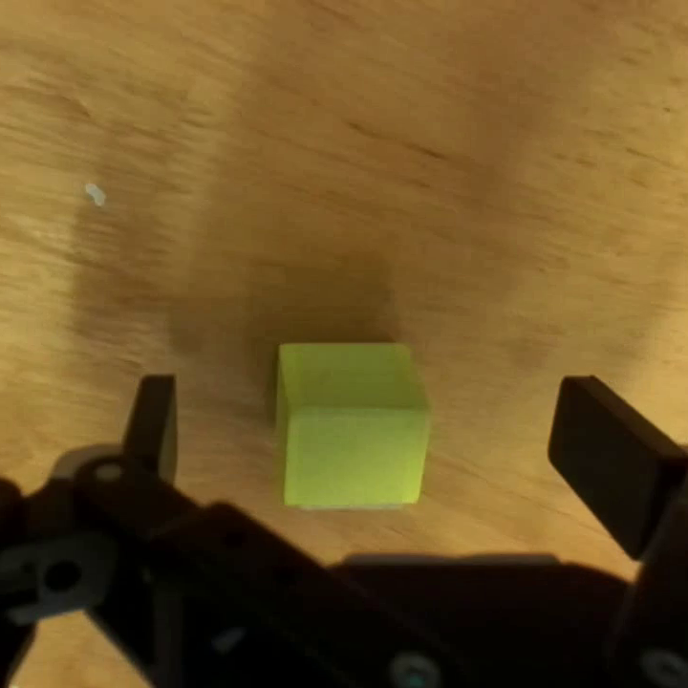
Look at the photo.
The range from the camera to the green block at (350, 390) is 16 cm.
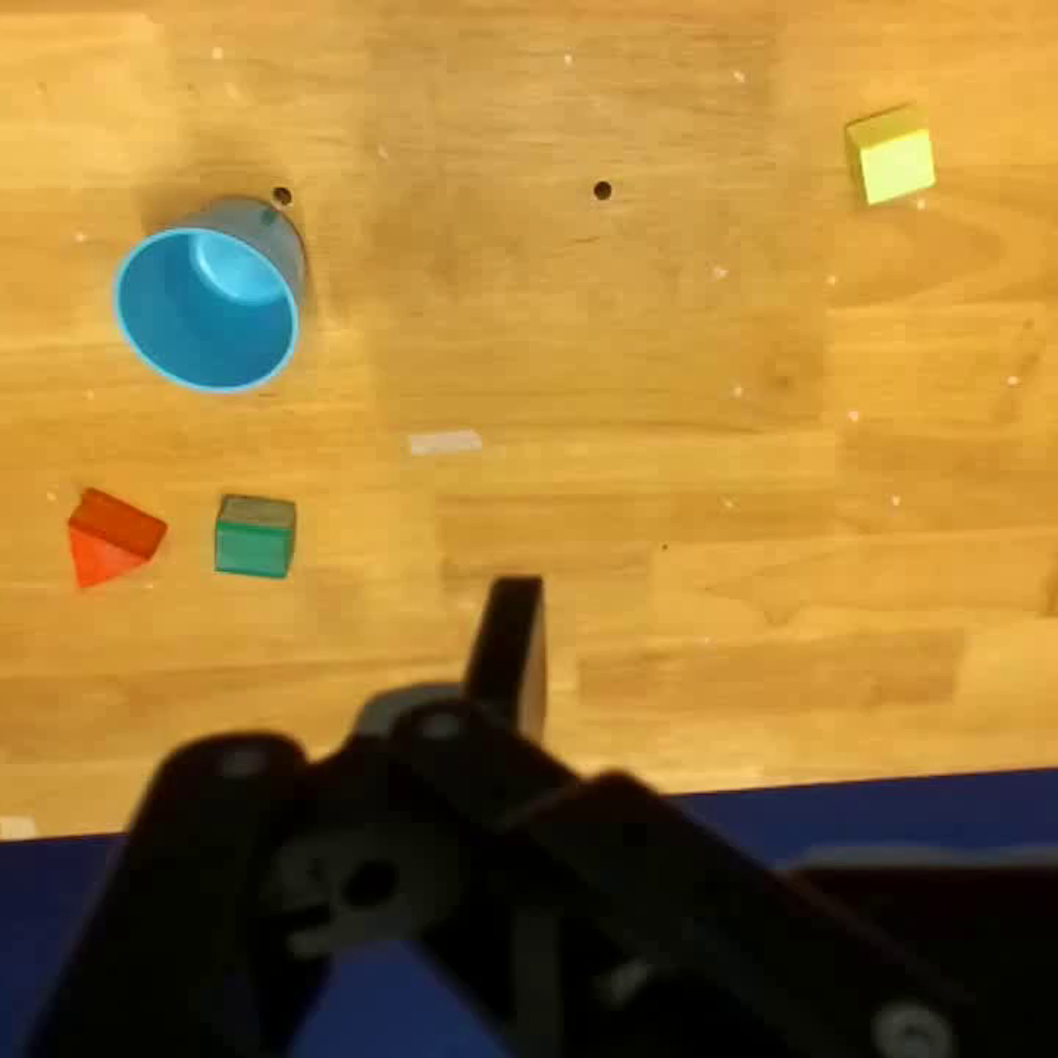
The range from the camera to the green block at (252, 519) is 59 cm.
